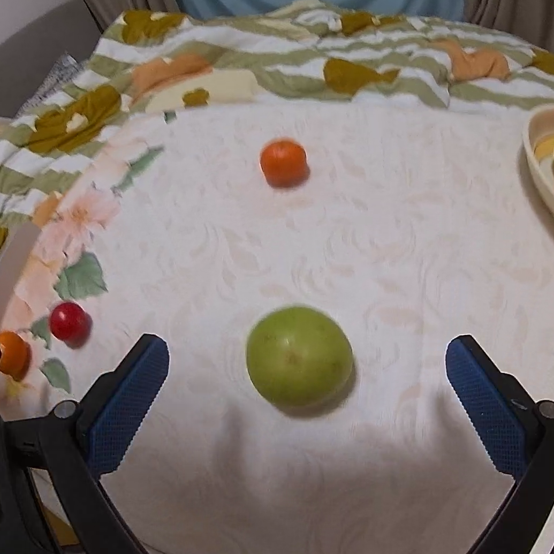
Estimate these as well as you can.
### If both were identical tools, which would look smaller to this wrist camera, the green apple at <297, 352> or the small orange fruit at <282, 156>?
the small orange fruit

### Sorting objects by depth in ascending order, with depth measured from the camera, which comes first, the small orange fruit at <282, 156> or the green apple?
the green apple

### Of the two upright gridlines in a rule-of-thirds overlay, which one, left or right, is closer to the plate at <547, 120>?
right

